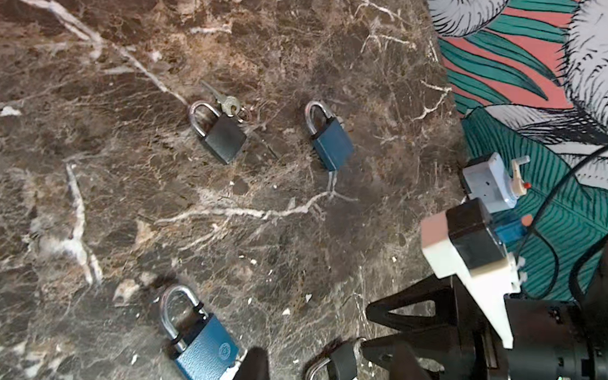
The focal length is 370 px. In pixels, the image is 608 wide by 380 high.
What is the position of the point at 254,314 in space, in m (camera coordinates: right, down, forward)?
(-0.040, 0.094, 0.317)

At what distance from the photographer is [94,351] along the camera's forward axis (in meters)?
0.24

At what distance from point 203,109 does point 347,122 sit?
0.614 feet

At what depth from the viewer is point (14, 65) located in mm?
225

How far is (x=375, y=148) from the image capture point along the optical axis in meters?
0.47

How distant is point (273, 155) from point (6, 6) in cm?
21.1

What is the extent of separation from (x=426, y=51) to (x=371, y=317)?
460 mm

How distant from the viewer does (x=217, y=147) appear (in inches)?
11.79

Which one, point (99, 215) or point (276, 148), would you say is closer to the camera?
point (99, 215)

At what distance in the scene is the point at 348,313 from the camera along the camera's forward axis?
39.3 cm

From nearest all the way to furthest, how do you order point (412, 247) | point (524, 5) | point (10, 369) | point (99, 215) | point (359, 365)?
point (10, 369) < point (99, 215) < point (359, 365) < point (412, 247) < point (524, 5)

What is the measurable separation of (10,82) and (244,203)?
17.2cm

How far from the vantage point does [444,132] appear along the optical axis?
61.1 cm

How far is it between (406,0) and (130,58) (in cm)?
48.5

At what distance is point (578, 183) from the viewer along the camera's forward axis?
0.63 metres

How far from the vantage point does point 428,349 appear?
266 millimetres

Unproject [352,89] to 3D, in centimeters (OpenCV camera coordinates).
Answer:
(6.1, -12.0, 45.0)

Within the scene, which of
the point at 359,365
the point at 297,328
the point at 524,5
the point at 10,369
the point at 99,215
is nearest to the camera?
the point at 10,369

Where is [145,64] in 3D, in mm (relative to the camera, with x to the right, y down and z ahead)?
(-119, -90, 279)

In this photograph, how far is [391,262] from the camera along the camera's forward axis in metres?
0.46

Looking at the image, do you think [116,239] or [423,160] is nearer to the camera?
[116,239]

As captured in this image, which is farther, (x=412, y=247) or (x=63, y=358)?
(x=412, y=247)

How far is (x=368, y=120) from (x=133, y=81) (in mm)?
283
